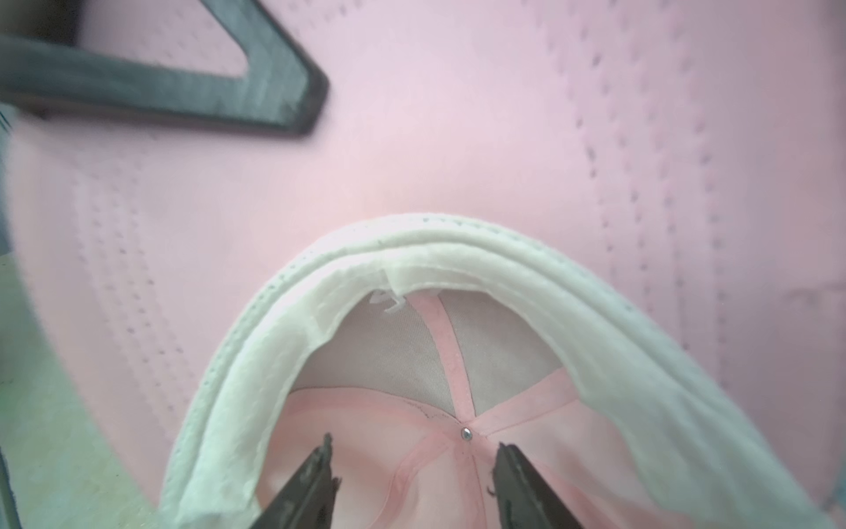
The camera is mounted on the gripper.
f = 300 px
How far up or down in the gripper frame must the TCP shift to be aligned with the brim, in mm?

87 up

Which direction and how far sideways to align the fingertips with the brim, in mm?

38 right

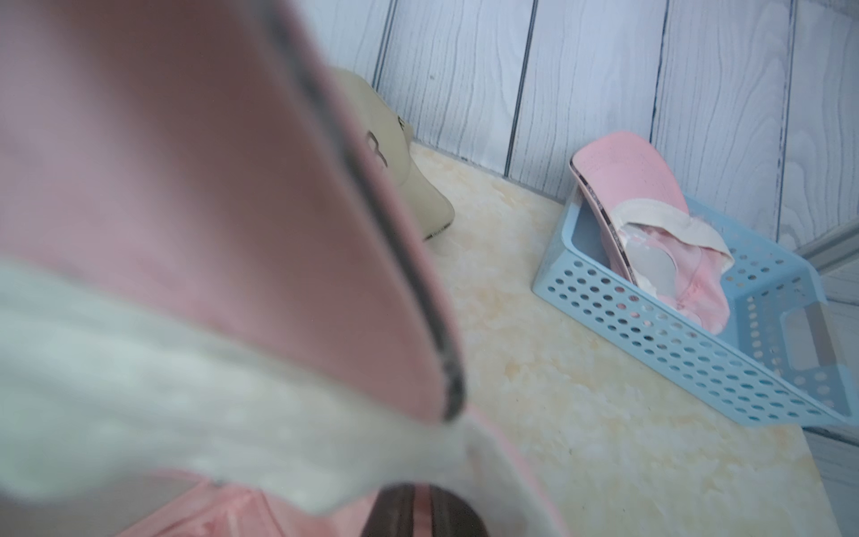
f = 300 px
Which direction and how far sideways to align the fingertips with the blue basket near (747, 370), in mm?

278 right

